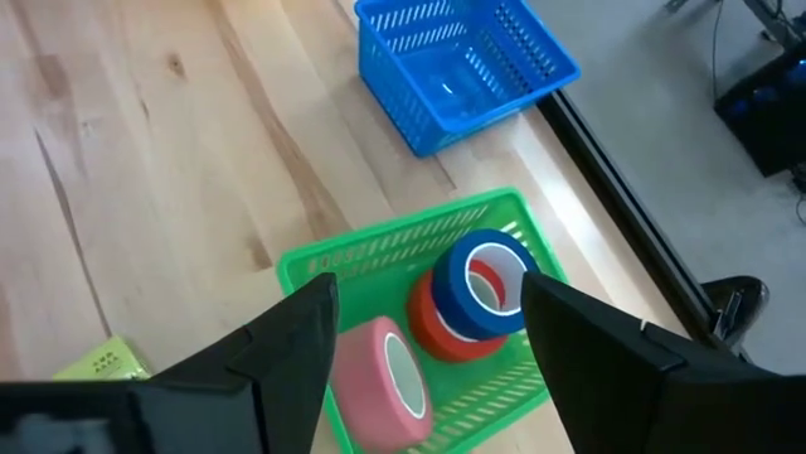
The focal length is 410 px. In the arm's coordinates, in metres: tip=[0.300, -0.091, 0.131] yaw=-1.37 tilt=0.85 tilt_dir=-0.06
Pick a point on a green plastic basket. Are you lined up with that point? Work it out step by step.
Green plastic basket: pixel (377, 257)
Where the gripper would land if lowered vertically: (368, 347)
Offset right in the picture ≈ 0.009 m
Offset up in the picture ≈ 0.055 m
Picture right, in the arm's axes = (cos(yaw), sin(yaw)) = (cos(-1.37), sin(-1.37)) = (0.199, -0.980)
Picture up, in the arm's axes = (-sin(yaw), cos(yaw)) = (0.980, 0.199)
Move = offset right × picture right + offset up × picture up = 0.009 × (0.199, -0.980) + 0.055 × (0.980, 0.199) = (0.056, 0.002) m
Target = tip + move = (0.300, -0.091) + (0.056, 0.002) = (0.356, -0.089) m
Distance to move = √(0.056² + 0.002²) = 0.056 m
Lined up (within 0.02 m)? 0.056 ≥ 0.02, so no
